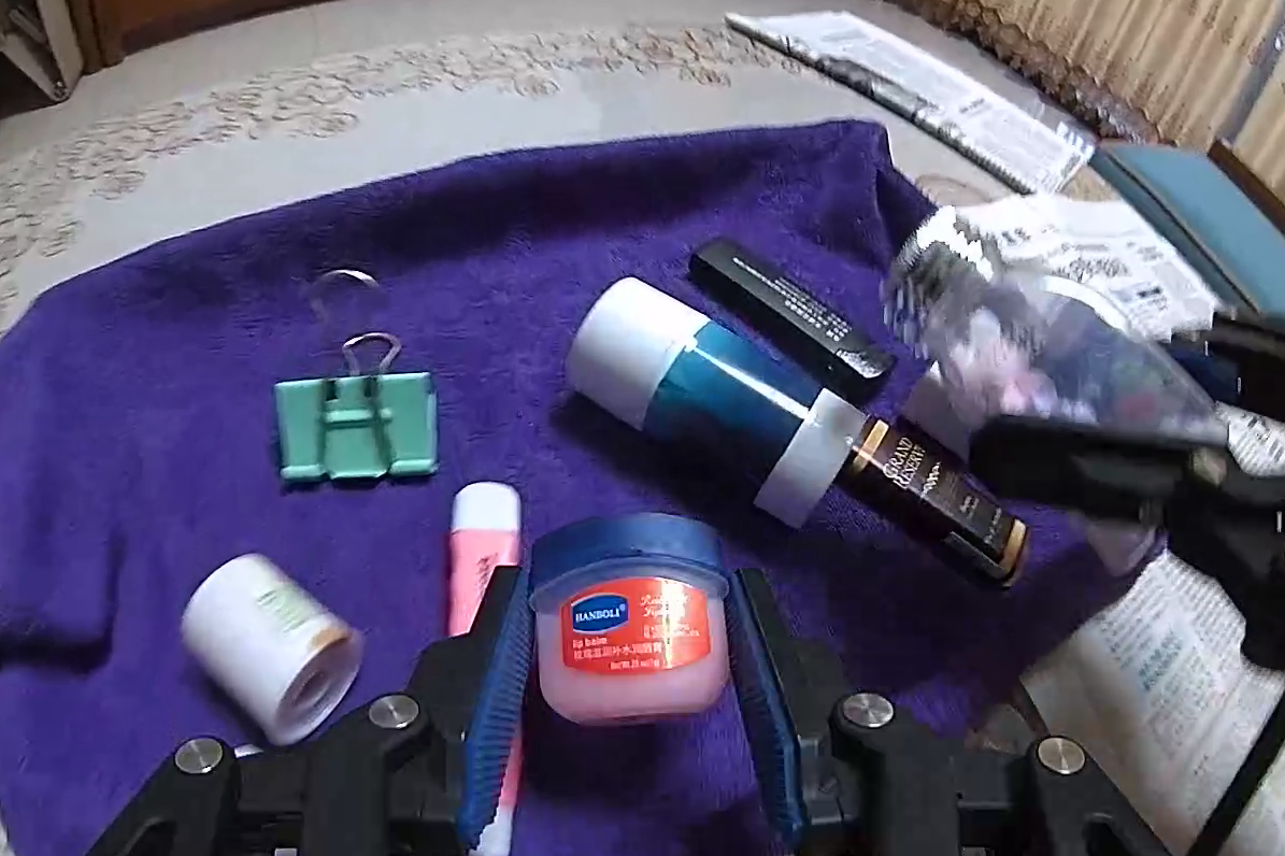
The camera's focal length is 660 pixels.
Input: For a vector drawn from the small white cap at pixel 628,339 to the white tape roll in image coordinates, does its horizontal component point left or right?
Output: left
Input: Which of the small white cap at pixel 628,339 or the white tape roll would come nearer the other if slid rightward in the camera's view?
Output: the white tape roll
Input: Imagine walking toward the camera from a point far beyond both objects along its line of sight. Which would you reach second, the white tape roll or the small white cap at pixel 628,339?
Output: the white tape roll
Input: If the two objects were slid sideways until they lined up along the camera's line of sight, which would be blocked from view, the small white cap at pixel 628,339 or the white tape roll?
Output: the small white cap
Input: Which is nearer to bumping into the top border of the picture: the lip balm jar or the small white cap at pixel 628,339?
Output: the small white cap
